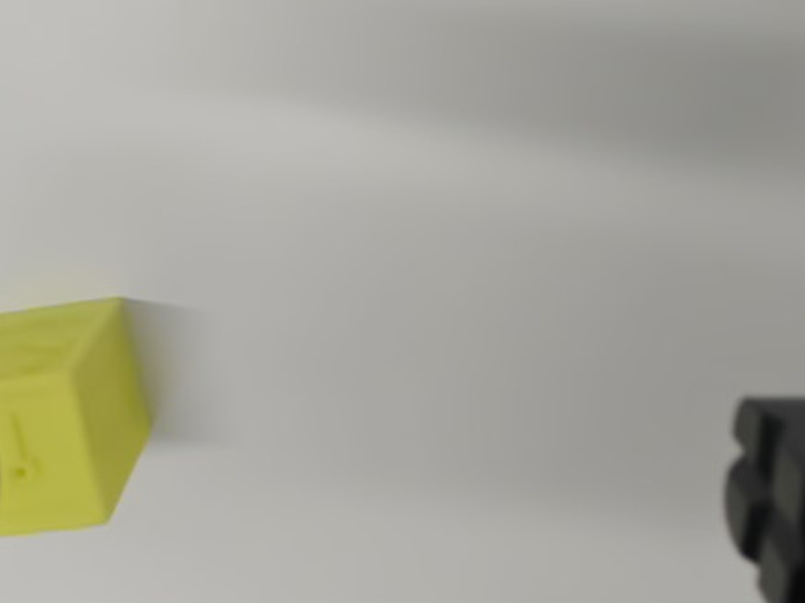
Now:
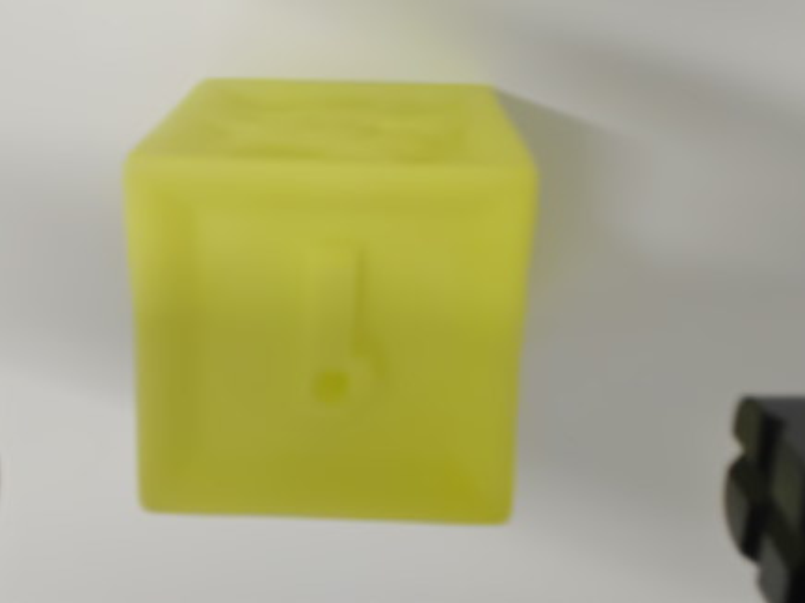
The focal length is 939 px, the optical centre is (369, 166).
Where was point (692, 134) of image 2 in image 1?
[227, 309]
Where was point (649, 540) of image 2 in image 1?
[273, 515]
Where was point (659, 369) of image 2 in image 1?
[248, 426]
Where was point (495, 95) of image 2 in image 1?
[122, 308]
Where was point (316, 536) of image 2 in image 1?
[99, 541]
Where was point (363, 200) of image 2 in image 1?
[4, 401]
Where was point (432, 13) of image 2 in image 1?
[82, 274]
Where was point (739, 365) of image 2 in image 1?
[288, 417]
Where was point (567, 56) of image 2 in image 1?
[154, 282]
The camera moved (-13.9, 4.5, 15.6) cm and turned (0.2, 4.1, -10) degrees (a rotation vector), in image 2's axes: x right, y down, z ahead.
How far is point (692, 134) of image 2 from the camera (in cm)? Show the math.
In image 1: (227, 309)
Lens distortion: small
Without the rotation = (227, 309) rotated by (-0.2, -4.1, 10) degrees = (134, 281)
Parallax in x = 134 - 692 = -558 px
Pixels from centre = 134 - 369 = -235 px
Depth = (focal length * move right - pixels from centre * move ahead) / parallax = (939 * (-13.9) - (-235) * 15.6) / (-558) = (-13052.1 - (-3666)) / (-558) = -9386.1 / (-558) = 16.8 cm
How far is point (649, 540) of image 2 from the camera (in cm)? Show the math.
In image 1: (273, 515)
Lens distortion: small
Without the rotation = (273, 515) rotated by (-0.2, -4.1, 10) degrees = (144, 495)
Parallax in x = 144 - 649 = -505 px
Pixels from centre = 144 - 369 = -225 px
Depth = (focal length * move right - pixels from centre * move ahead) / parallax = (939 * (-13.9) - (-225) * 15.6) / (-505) = (-13052.1 - (-3510)) / (-505) = -9542.1 / (-505) = 18.9 cm
